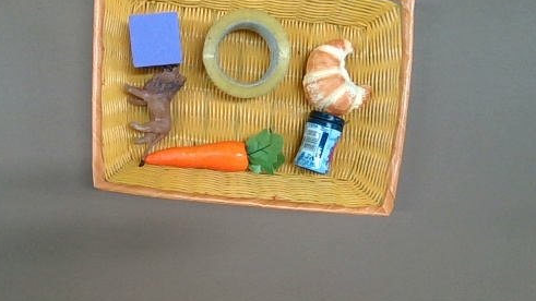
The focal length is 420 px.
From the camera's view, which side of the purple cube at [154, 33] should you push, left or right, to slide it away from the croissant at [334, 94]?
Right.
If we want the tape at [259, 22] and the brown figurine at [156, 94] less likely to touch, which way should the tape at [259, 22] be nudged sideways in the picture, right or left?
Right.
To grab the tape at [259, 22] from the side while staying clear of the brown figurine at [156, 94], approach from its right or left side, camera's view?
Right.
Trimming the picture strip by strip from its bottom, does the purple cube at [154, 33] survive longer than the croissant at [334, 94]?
Yes.
